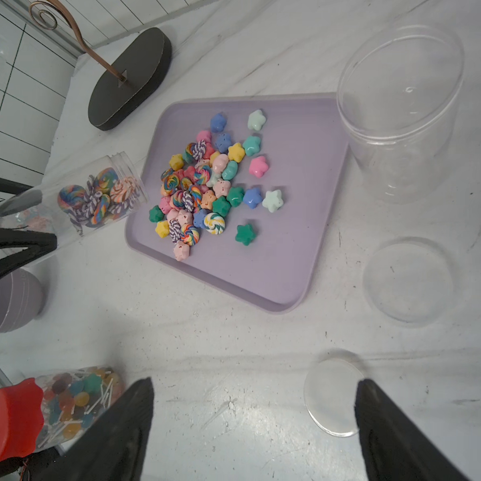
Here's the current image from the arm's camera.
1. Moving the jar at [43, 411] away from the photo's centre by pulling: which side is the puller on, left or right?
Left
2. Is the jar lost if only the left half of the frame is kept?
No
